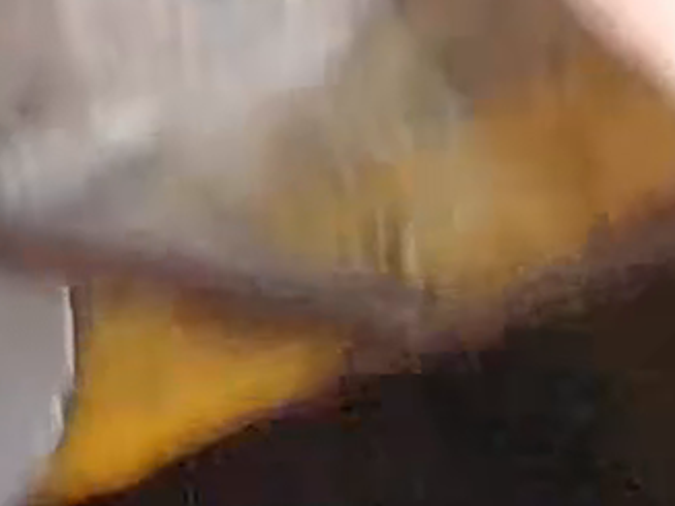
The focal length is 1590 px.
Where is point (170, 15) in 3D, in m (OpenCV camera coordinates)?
(-0.046, -0.065, 0.435)

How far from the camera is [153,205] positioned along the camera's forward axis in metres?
0.419

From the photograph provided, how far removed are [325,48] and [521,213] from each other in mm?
69

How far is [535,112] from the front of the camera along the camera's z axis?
1.412ft

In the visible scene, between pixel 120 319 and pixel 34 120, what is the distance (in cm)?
6.1

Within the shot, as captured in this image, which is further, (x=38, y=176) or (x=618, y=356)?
(x=618, y=356)

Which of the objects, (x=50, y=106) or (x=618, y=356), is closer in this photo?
(x=50, y=106)

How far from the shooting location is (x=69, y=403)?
0.398 metres

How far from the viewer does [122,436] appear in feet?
1.303

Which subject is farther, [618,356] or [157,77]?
[618,356]

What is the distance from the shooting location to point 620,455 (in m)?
0.528

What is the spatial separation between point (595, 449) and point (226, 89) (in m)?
0.186

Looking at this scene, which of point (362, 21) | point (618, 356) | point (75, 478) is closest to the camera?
point (75, 478)

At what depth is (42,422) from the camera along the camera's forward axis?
395 millimetres

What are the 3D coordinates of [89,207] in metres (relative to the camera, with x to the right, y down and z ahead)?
(-0.065, -0.012, 0.417)

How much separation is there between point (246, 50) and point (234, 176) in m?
0.037

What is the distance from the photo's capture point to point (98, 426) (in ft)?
1.304

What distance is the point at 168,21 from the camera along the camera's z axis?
435mm

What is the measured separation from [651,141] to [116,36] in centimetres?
14.6

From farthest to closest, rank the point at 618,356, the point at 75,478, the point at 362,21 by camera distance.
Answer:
the point at 618,356, the point at 362,21, the point at 75,478

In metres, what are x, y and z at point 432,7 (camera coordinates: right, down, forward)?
(0.025, -0.066, 0.436)

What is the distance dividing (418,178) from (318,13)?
5.4 centimetres

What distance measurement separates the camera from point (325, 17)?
0.436 m
